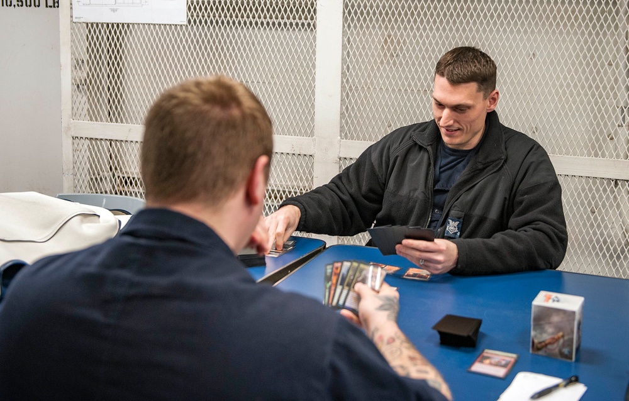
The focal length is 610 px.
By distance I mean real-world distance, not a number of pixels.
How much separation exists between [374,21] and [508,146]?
1195 millimetres

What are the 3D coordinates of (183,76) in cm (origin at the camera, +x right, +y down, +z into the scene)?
(-80, -75, 373)

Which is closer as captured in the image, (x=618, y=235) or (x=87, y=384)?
(x=87, y=384)

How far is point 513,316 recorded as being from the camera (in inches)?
70.2

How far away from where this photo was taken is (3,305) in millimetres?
966

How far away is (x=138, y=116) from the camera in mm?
3865

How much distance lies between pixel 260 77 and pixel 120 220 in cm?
159

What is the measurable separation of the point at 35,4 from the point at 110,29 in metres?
1.32

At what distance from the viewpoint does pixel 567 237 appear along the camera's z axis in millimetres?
2324

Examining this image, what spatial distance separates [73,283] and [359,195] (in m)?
2.03

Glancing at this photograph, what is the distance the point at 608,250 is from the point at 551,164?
921 millimetres

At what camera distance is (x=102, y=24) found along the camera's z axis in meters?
3.82

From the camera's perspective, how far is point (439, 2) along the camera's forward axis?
126 inches

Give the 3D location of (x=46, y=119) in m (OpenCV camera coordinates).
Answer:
(-2.11, -0.64, 4.82)

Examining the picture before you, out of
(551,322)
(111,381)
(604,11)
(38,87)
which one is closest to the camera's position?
(111,381)

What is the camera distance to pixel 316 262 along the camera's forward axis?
2.24m

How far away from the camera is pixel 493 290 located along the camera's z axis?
2.00m

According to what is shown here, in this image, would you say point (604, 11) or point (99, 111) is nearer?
point (604, 11)

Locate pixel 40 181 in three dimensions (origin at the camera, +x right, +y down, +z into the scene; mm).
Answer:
(-2195, -149, 4918)

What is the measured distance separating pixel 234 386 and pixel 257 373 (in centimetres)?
3

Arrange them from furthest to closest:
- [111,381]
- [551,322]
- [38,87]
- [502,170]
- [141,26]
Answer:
[38,87]
[141,26]
[502,170]
[551,322]
[111,381]

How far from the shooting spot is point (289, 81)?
3535mm

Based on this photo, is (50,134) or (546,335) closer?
(546,335)
